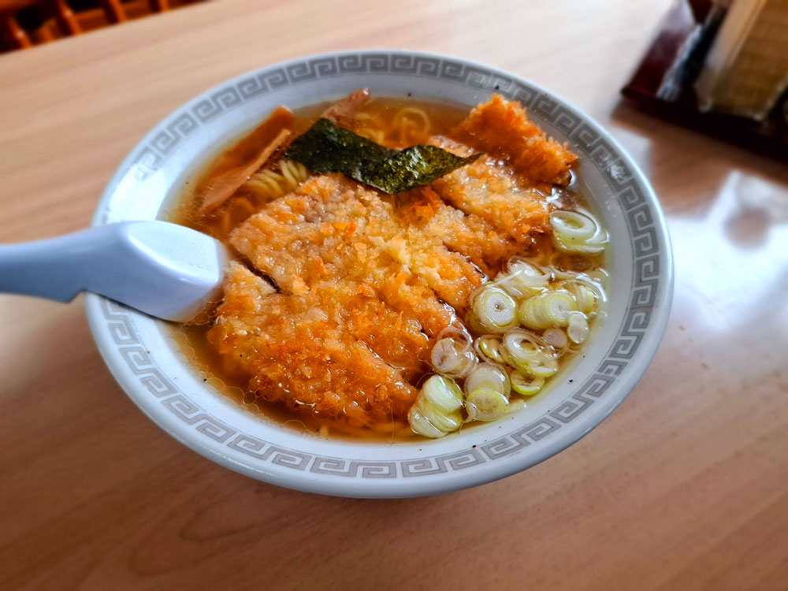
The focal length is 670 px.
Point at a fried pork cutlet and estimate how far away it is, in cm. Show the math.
Pixel: (382, 269)
Opposite edges: (243, 370), (549, 140)
Size in the image = sqrt((549 - 243)^2 + (370 - 140)^2) = 383 px
True size ≈ 14.9 cm
Distance from the camera = focal length * true size / size in the image = 670 * 14.9 / 383 = 26.1 cm
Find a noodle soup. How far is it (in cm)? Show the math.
Pixel: (393, 267)
Opposite edges: (176, 330), (604, 248)
Size in the image = sqrt((604 - 176)^2 + (330 - 248)^2) = 436 px
True size ≈ 17.1 cm
Distance from the camera = focal length * true size / size in the image = 670 * 17.1 / 436 = 26.3 cm
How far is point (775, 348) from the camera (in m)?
0.25
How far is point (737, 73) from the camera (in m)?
0.31
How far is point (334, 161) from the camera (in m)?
0.29
